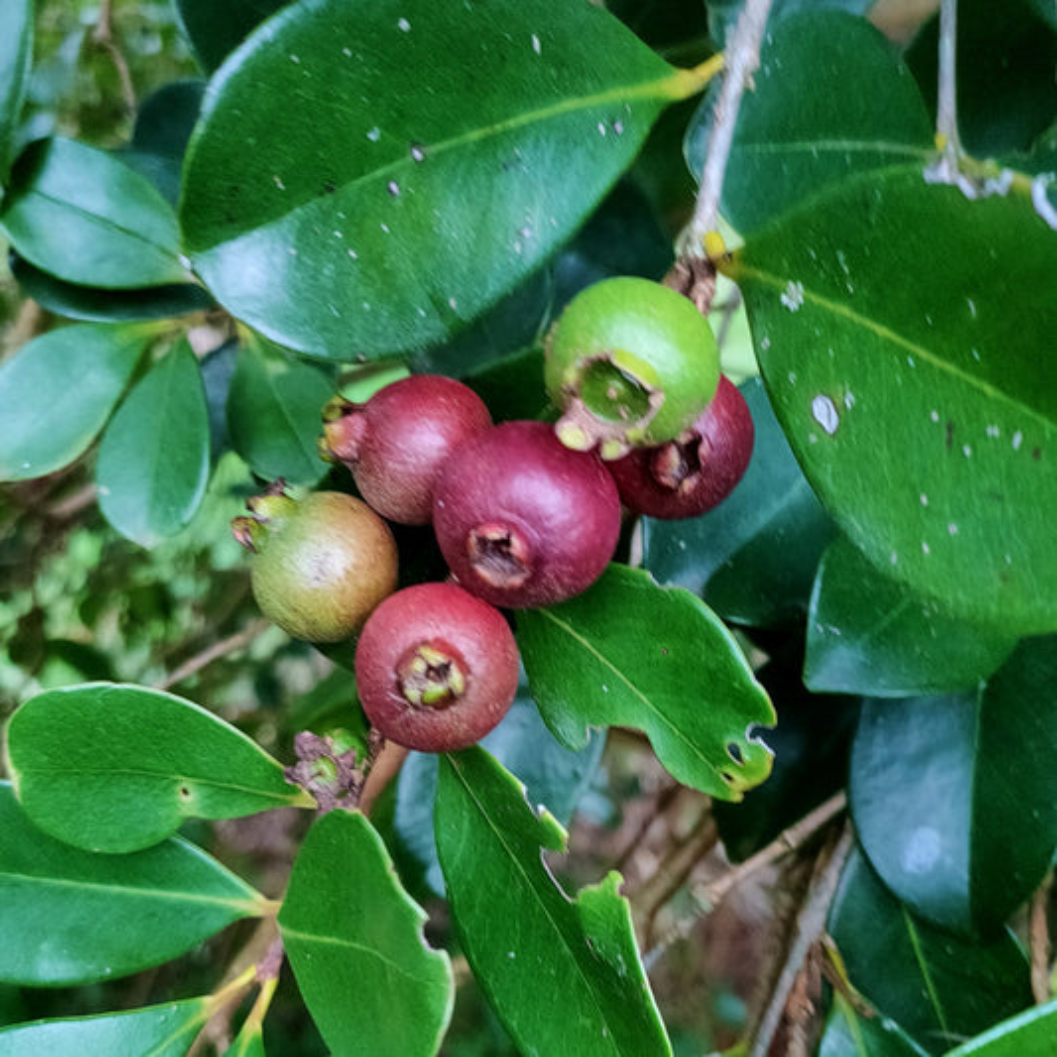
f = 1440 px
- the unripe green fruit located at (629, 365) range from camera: 18cm.
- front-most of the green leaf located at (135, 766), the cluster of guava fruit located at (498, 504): The cluster of guava fruit.
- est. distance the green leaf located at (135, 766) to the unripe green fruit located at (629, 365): 11cm.
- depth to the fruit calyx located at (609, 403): 18cm.
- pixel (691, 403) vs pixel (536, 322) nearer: Pixel (691, 403).
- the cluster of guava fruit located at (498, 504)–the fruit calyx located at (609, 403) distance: 2cm.
